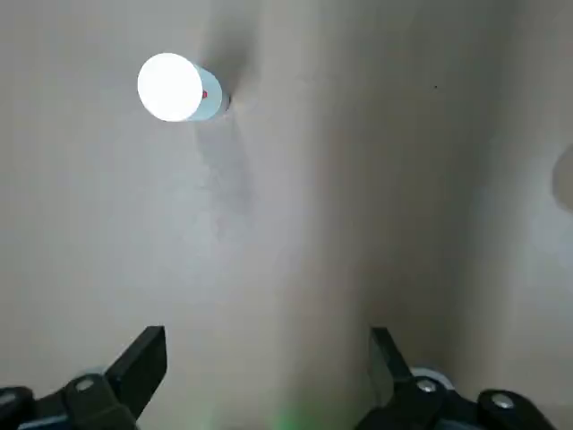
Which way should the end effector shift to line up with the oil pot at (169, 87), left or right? left
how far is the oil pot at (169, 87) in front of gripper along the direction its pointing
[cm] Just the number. 17.7
